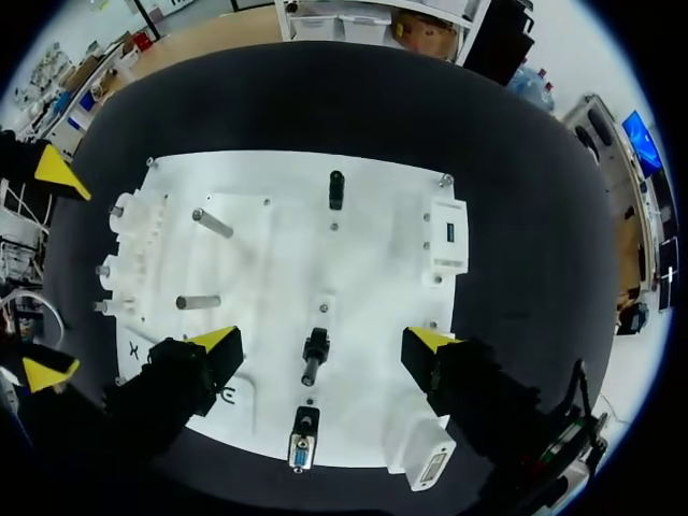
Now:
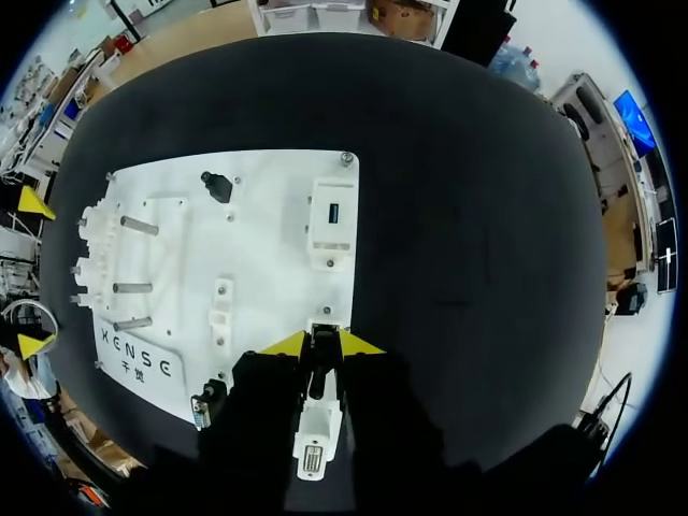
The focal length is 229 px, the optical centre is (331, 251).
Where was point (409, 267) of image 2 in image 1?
[491, 283]
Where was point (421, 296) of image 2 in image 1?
[499, 309]
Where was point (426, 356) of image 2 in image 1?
[498, 362]
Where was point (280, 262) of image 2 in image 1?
[390, 277]
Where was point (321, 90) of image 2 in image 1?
[407, 108]
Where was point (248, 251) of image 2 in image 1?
[356, 264]
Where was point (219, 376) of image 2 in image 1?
[309, 403]
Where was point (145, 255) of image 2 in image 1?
[209, 260]
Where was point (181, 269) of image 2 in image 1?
[264, 280]
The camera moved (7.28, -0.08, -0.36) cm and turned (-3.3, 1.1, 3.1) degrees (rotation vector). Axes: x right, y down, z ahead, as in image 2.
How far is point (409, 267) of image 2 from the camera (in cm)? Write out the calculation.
Same point in image 1: (491, 283)
Lens distortion: too large to triangulate
Estimated depth ≈ 15.9 cm
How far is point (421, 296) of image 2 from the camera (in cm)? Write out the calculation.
Same point in image 1: (499, 309)
Lens distortion: too large to triangulate
Estimated depth ≈ 15.6 cm
